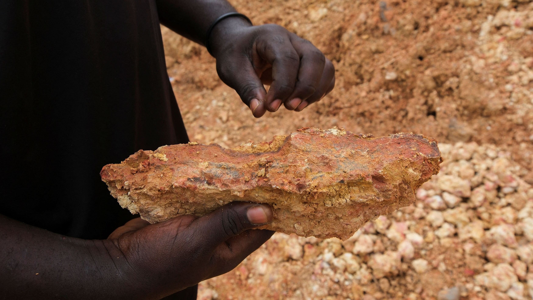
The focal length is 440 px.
Out of the dark bracelet at (216, 22) and the large rock at (281, 178), which is closer in? -> The large rock
delta depth point (517, 70) vs point (355, 196)? Give it in meters. -> Approximately 0.302 m
How far is point (232, 213) from me, looking through this camera? Give it in meters. -> Approximately 0.335 m
How distant is the large rock at (281, 178) from the dark bracelet at (216, 22)? Give it in meters. -> Approximately 0.205 m
Using depth, how far is point (355, 196) from point (517, 70)? Give it in meters. -> Approximately 0.448 m
Guess how far point (74, 152) is from the lens. Give it in meters. -> Approximately 0.344 m
